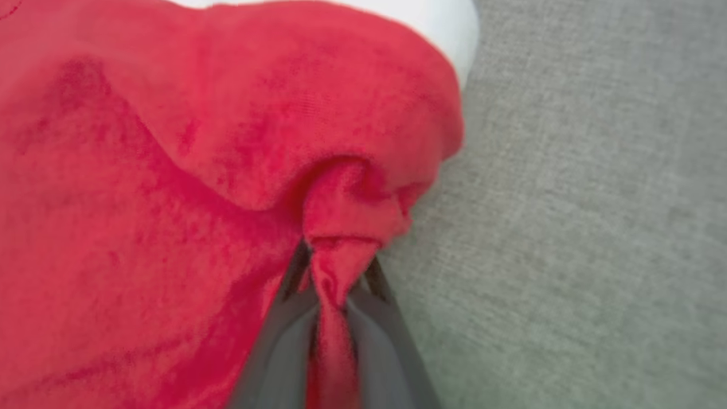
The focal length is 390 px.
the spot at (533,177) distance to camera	0.105 m
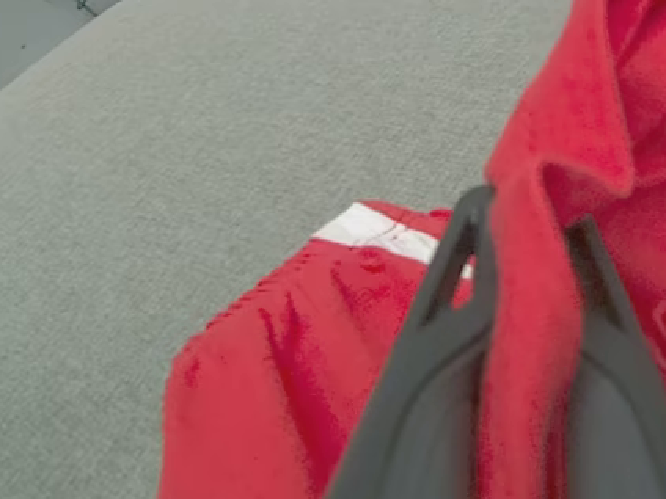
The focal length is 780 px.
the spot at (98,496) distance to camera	0.253 m
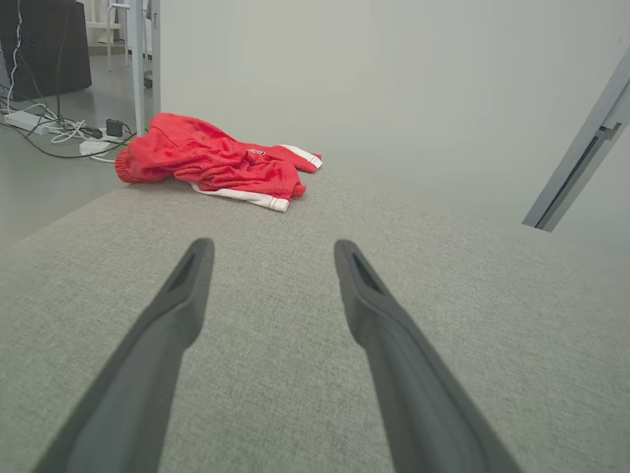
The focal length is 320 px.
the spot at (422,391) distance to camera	0.064 m
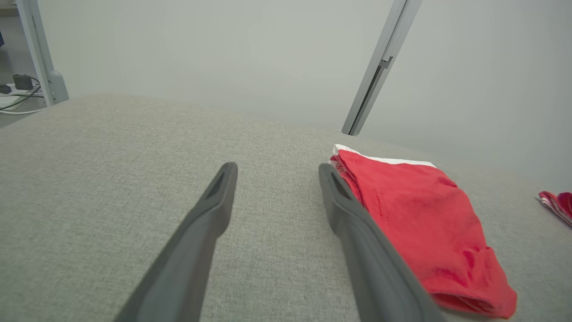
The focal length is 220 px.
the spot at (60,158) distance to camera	0.228 m
